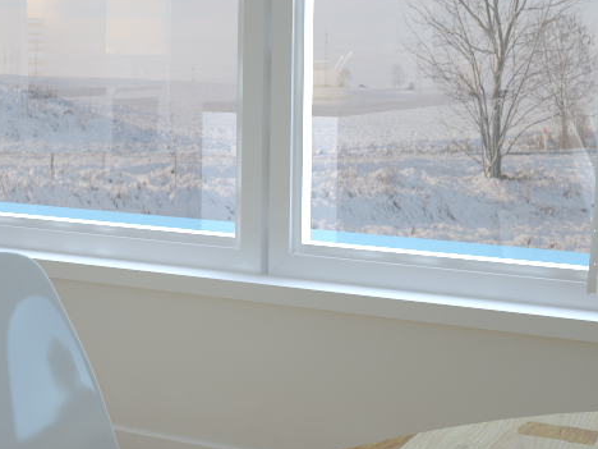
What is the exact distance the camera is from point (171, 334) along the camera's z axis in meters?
3.27

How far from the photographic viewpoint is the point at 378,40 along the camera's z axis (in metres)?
2.97

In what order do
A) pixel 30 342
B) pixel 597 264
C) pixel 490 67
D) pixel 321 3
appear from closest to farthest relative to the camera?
pixel 30 342
pixel 597 264
pixel 490 67
pixel 321 3

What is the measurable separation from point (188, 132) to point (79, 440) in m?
1.79

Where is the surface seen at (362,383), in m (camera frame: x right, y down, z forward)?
(0.17, 0.41, 3.02)

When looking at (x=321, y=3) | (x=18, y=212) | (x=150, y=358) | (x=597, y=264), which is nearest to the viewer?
(x=597, y=264)

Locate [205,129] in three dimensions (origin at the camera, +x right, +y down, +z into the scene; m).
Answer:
(-0.27, -0.27, 3.25)

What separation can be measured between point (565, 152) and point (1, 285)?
5.41 ft

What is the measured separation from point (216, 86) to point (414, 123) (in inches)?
24.1

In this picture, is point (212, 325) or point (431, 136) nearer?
point (431, 136)

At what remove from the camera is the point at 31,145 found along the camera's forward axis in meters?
3.54

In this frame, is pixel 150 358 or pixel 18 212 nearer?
pixel 150 358

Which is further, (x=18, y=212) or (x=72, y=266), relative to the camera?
(x=18, y=212)

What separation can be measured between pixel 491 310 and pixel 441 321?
13 cm

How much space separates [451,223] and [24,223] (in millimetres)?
1385

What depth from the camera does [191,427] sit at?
3.28 meters

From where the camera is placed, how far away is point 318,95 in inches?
121

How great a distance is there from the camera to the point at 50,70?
137 inches

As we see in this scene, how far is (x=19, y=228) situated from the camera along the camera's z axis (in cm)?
355

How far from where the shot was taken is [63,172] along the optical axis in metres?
3.50

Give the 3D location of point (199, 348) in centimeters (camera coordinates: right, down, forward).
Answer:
(-27, 34, 324)

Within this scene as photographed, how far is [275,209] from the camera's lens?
3.14 meters

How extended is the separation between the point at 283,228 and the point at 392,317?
428 millimetres
